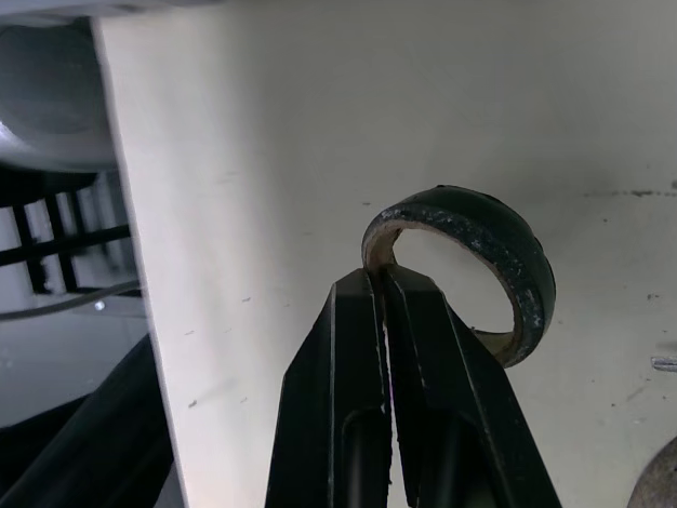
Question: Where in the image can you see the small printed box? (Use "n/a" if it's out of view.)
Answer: n/a

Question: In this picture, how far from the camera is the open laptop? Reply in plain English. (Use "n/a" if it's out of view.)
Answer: n/a

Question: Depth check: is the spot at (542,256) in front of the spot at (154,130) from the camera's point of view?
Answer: Yes.

